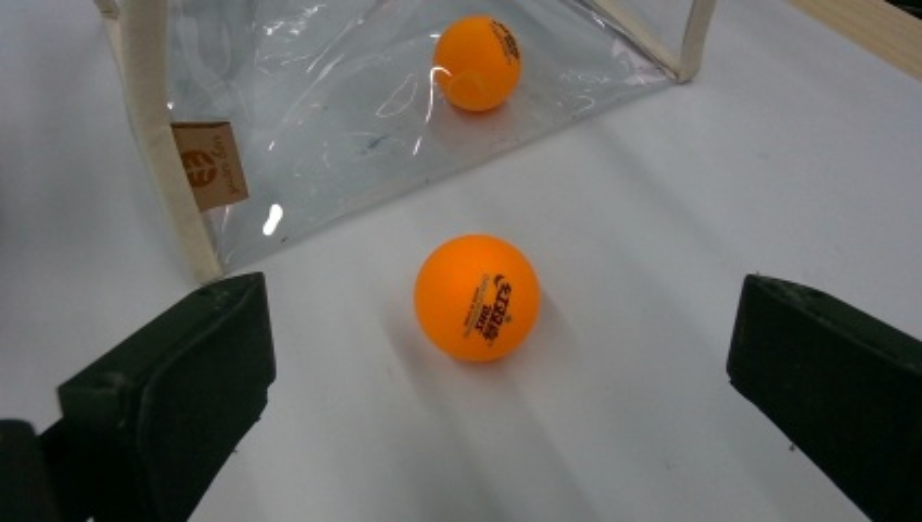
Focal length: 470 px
**Question:** What is the position of the orange ball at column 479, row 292 in meters, measured from the camera along the axes x right, y up, z backward?
**Answer:** (0.005, -0.009, -0.133)

**Question:** In meters, what is the displacement from the camera's optical center to the small label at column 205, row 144? Use the axes x right, y up, z backward.
**Answer:** (-0.084, 0.038, -0.154)

